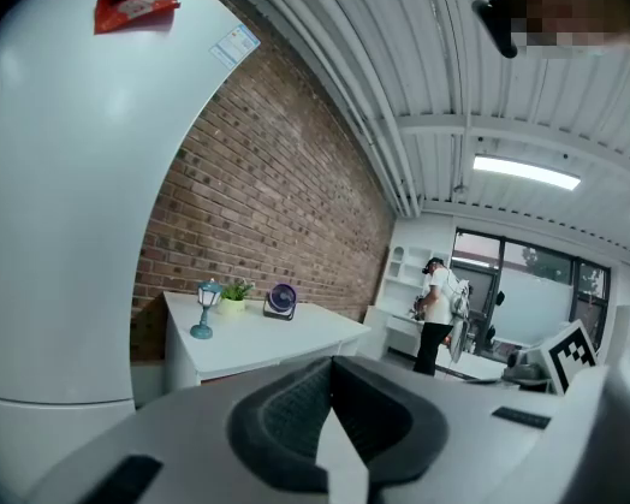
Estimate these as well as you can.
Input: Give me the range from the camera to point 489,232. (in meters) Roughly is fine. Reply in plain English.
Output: The depth at point 489,232 is 2.4 m.
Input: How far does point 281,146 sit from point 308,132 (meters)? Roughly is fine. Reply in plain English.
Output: Point 281,146 lies at a distance from point 308,132 of about 0.3 m.
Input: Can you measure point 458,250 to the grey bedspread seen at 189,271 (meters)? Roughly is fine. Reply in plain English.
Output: No grey bedspread in view, so I can't say.
